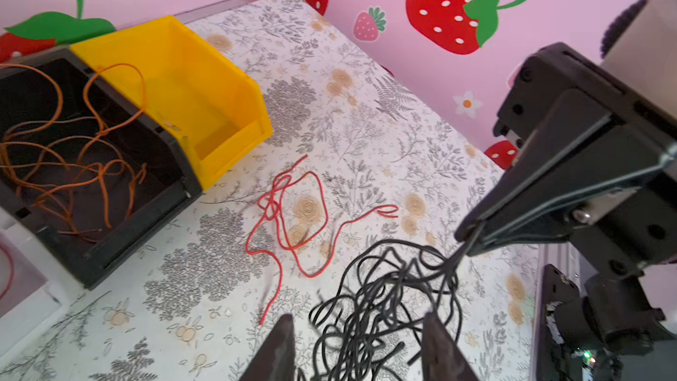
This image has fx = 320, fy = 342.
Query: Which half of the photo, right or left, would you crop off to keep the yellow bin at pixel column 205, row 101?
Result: right
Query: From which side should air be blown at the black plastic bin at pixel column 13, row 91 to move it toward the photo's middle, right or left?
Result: left
